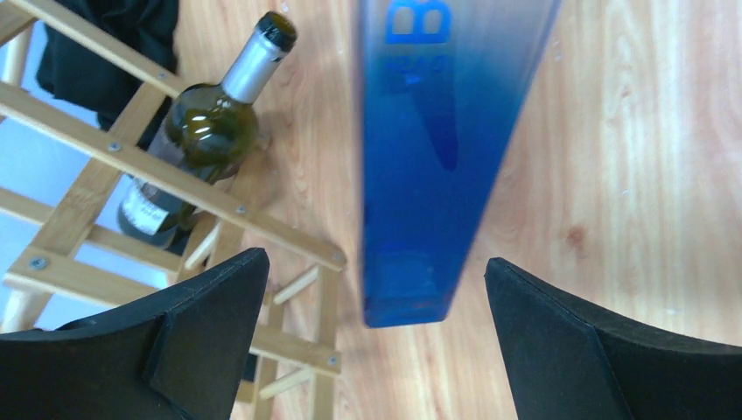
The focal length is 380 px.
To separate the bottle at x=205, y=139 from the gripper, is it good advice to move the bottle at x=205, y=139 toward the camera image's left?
yes
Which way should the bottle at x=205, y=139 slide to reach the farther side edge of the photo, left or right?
right
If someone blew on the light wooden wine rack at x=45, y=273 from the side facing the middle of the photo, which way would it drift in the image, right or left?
left
